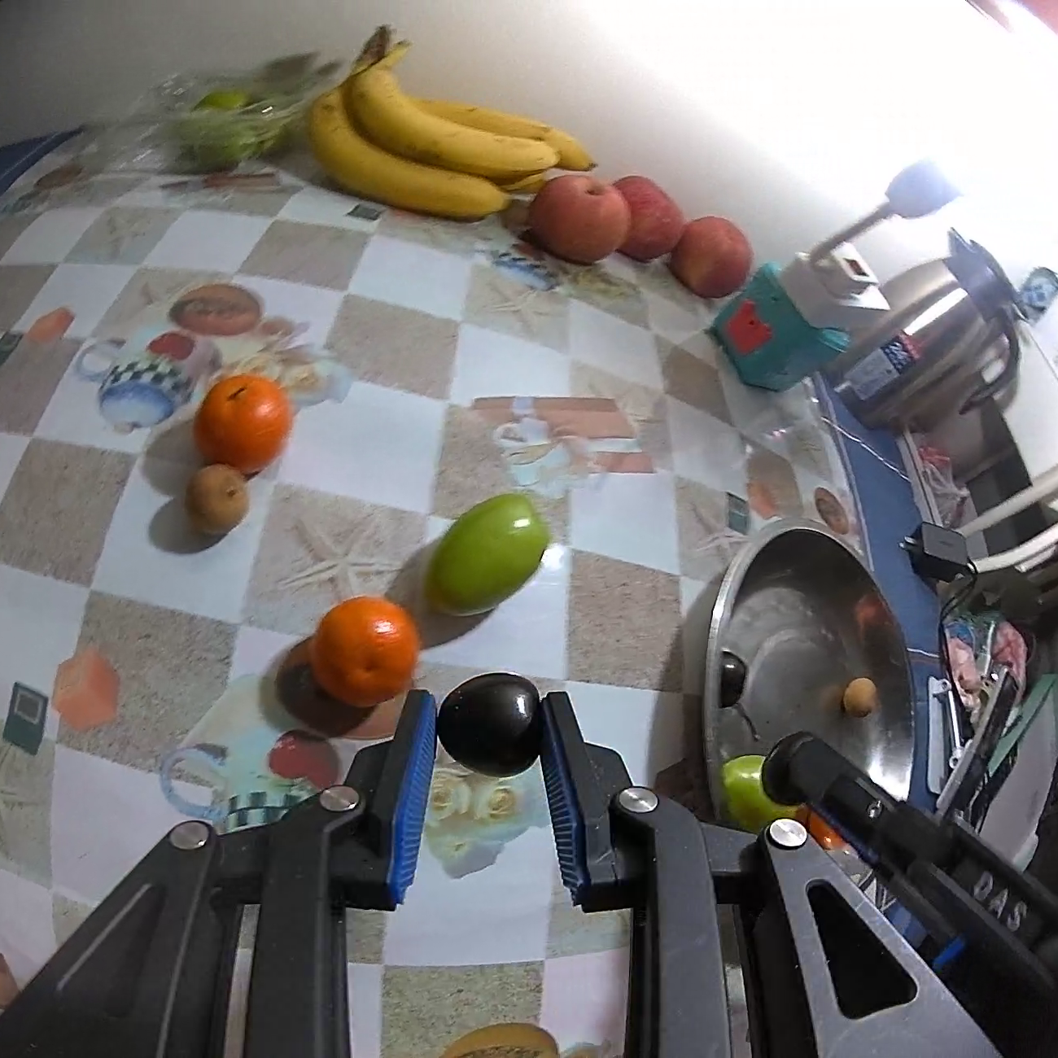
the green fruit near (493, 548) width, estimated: 3 cm
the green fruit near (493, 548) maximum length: 5 cm
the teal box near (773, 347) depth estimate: 30 cm
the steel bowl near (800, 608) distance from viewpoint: 28 cm
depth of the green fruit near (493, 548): 18 cm
